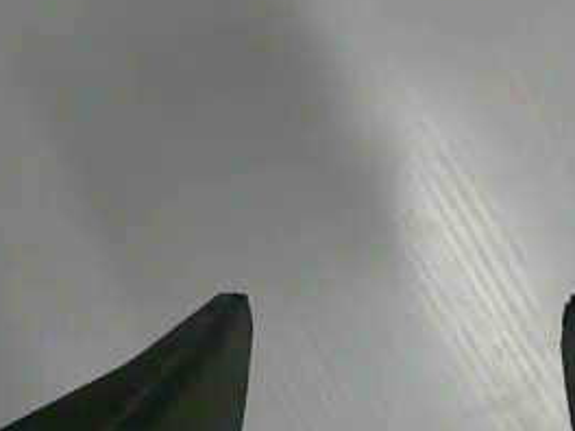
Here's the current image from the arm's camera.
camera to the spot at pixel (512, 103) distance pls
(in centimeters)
About 32.2 centimeters.
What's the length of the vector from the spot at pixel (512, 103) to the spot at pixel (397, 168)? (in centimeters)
About 5.1 centimeters.
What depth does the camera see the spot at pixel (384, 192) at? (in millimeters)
About 329 millimeters.
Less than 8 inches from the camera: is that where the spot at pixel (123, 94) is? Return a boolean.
False
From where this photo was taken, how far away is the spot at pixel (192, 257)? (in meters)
About 0.335 meters.
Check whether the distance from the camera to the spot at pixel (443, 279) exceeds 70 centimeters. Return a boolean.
False
